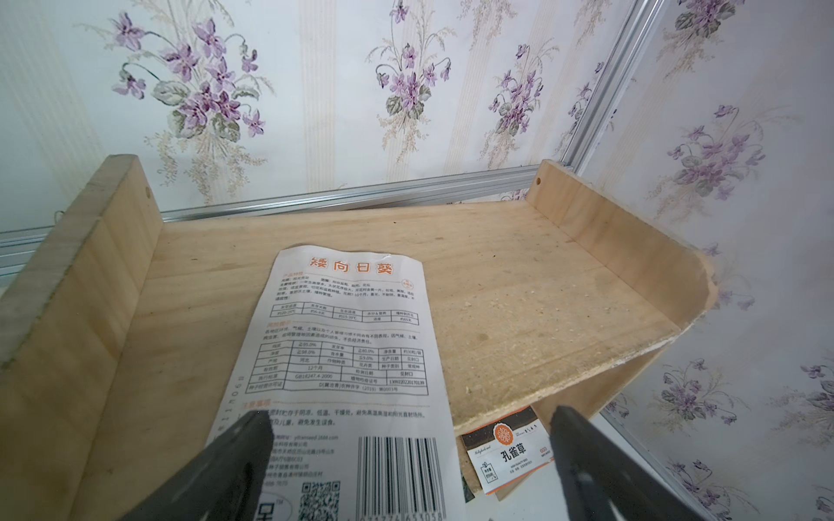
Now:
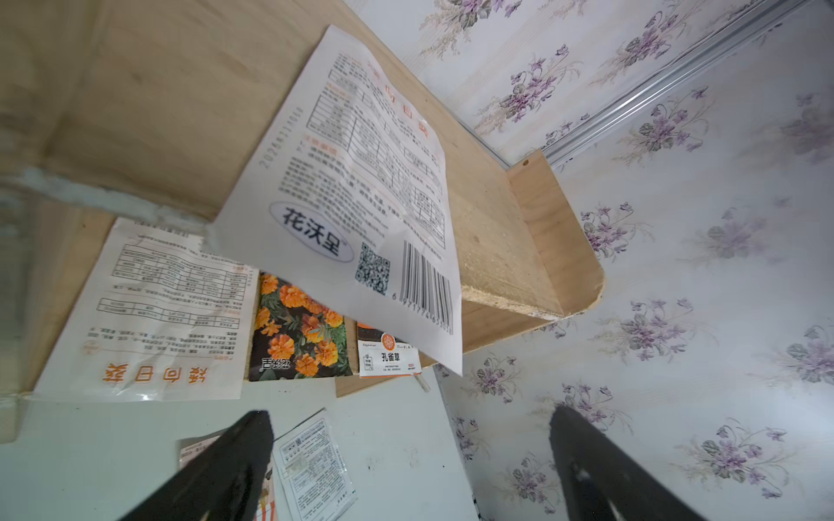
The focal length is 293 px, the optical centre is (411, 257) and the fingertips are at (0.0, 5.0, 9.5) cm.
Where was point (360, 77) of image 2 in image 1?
[300, 288]
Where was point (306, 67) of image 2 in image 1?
[250, 326]
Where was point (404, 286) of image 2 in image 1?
[360, 501]
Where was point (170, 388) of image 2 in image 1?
out of view
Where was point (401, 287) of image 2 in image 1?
[356, 504]
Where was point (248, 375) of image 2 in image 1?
out of view
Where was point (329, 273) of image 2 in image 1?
out of view
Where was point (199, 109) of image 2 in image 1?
[155, 455]
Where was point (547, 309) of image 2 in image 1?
[639, 345]
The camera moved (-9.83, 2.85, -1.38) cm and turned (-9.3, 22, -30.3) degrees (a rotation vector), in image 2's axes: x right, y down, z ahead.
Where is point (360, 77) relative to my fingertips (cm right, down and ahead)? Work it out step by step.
Match in image 1: (300, 288)
Lens distortion: small
With the camera's turn undone = (300, 288) rotated by (9.3, -22, 30.3) degrees = (156, 131)
Shift in x = 156 - 360 = -204 px
Pixels from centre = 156 - 411 = -255 px
Depth = (focal length * move right - pixels from centre * move ahead) / shift = (293 * (-9.83) - (-255) * (-1.38)) / (-204) = (-2880.19 - 351.9) / (-204) = -3232.09 / (-204) = 15.8 cm
Right of the camera ≈ -2.8 cm
Down from the camera ≈ -9.1 cm
Offset = (right, down, depth) - fingertips = (-2.8, -9.1, 15.8) - (0.0, 5.0, 9.5) = (-2.8, -14.1, 6.3) cm
Would closing now pinch that exact spot? no
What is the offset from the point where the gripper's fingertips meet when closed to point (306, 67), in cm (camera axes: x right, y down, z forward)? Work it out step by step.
Match in image 1: (250, 326)
Lens distortion: small
With the camera's turn undone = (250, 326) rotated by (9.3, -22, 30.3) degrees = (51, 133)
Shift in x = 51 - 306 = -255 px
Pixels from centre = 51 - 411 = -360 px
Depth = (focal length * move right - pixels from centre * move ahead) / shift = (293 * (-9.83) - (-360) * (-1.38)) / (-255) = (-2880.19 - 496.8) / (-255) = -3376.99 / (-255) = 13.2 cm
Right of the camera ≈ -4.8 cm
Down from the camera ≈ -8.0 cm
Offset = (right, down, depth) - fingertips = (-4.8, -8.0, 13.2) - (0.0, 5.0, 9.5) = (-4.8, -13.0, 3.7) cm
Would closing now pinch that exact spot? no
